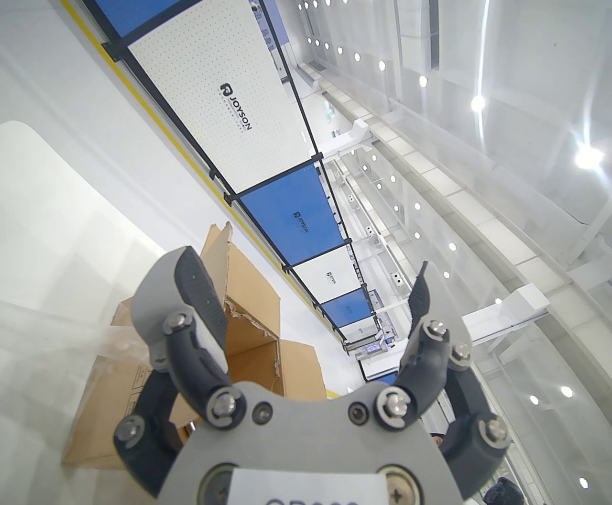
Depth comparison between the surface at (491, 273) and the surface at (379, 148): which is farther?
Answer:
The surface at (379, 148)
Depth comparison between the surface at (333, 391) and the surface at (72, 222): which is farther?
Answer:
The surface at (333, 391)
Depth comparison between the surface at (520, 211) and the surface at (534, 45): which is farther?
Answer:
The surface at (520, 211)
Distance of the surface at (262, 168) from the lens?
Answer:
Approximately 2.40m
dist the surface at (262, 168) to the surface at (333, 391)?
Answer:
Approximately 3.42m
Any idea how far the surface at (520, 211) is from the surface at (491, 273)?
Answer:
Approximately 1.54m
